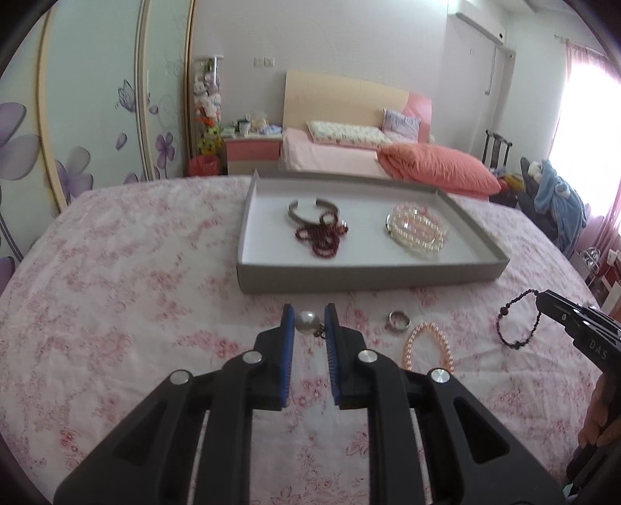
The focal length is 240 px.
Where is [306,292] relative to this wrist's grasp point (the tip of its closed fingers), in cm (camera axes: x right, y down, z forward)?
(-0.3, 0.0, 8.1)

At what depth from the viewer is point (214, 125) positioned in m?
1.696

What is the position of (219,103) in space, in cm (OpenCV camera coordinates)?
(-76.4, -126.0, 161.9)

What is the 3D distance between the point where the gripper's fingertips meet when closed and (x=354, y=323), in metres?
0.076

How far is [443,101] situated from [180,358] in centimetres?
292.1

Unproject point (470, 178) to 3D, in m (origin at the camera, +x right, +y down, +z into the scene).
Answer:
(0.924, -0.428, 1.094)

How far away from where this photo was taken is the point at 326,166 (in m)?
1.326

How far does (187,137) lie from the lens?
70.39 inches

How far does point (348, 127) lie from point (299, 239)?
1941 millimetres

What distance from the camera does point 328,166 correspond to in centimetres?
131.8

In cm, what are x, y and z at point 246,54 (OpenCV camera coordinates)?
(-54.6, -170.8, 146.8)

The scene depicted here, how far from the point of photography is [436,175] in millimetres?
1075

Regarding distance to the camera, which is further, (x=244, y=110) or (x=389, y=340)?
(x=244, y=110)

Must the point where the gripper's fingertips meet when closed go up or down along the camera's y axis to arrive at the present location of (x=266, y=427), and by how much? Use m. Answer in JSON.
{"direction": "down", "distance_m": 0.076}

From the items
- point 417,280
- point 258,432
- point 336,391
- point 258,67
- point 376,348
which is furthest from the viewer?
point 258,67

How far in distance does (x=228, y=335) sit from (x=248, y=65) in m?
2.223

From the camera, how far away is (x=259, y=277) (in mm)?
190

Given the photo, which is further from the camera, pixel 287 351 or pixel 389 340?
pixel 389 340

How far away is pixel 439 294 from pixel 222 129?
210.6 centimetres

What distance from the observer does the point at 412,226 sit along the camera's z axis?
30.7 cm

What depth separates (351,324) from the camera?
0.191 metres

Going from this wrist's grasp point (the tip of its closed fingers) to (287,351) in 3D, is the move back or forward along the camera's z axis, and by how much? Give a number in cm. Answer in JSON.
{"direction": "back", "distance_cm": 5.0}

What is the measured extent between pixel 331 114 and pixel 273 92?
0.563 m

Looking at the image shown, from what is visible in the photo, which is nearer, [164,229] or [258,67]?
[164,229]

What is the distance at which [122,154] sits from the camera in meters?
0.886

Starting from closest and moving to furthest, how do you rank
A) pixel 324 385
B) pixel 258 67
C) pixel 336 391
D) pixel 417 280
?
pixel 336 391 < pixel 324 385 < pixel 417 280 < pixel 258 67
